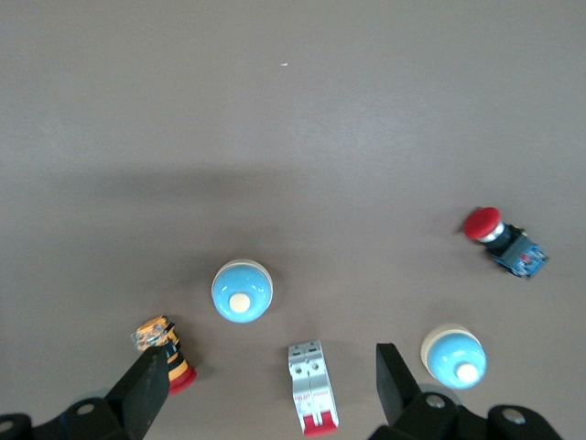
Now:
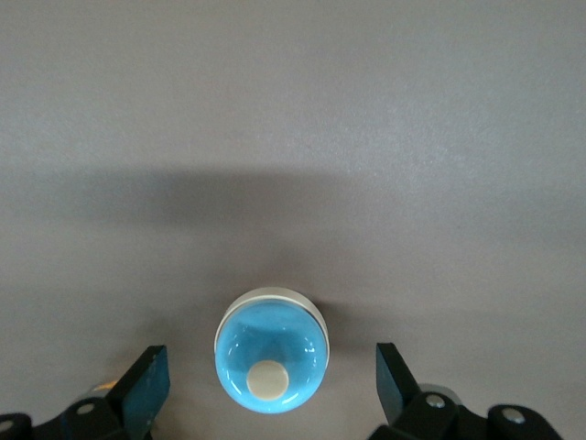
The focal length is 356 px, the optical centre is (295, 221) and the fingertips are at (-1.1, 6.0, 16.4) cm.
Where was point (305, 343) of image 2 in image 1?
[258, 285]
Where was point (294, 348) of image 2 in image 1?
[253, 287]
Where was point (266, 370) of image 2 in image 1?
[239, 297]
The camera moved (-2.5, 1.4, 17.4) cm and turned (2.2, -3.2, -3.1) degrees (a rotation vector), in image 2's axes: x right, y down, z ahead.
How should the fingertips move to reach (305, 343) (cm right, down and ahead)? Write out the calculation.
In image 1: (258, 285)
Lens distortion: small
Without the rotation = (258, 285) rotated by (-2.2, 3.2, 3.1) degrees = (274, 297)
Parallax in y = 297 − 343 = -46 px
Pixels from centre = 297 − 221 = 76 px
Depth = (focal length × move down − pixels from centre × move ahead) / parallax = (356 × 1.4 − 76 × 17.4) / (-46) = (498.4 − 1322.4) / (-46) = -824 / (-46) = 17.9 cm
Right of the camera = (x − centre x) × depth / focal length = (305 − 295) × 17.9 / 356 = 0.5 cm
Down from the camera = (y − centre y) × depth / focal length = (343 − 221) × 17.9 / 356 = 6.1 cm
Offset = (right, down, depth) − fingertips = (0.5, 6.1, 17.9) − (-1.1, 6.0, 16.4) = (1.6, 0.1, 1.5) cm
Would closing now pinch that exact spot? maybe
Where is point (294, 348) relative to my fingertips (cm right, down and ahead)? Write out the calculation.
In image 1: (253, 287)
Lens distortion: small
Without the rotation = (253, 287) rotated by (-2.2, 3.2, 3.1) degrees = (269, 299)
Parallax in y = 299 − 348 = -49 px
Pixels from centre = 299 − 221 = 78 px
Depth = (focal length × move down − pixels from centre × move ahead) / parallax = (356 × 1.4 − 78 × 17.4) / (-49) = (498.4 − 1357.2) / (-49) = -858.8 / (-49) = 17.5 cm
Right of the camera = (x − centre x) × depth / focal length = (294 − 295) × 17.5 / 356 = 0.0 cm
Down from the camera = (y − centre y) × depth / focal length = (348 − 221) × 17.5 / 356 = 6.2 cm
Offset = (right, down, depth) − fingertips = (0.0, 6.2, 17.5) − (-1.1, 6.0, 16.4) = (1.1, 0.2, 1.1) cm
Would closing now pinch that exact spot? maybe
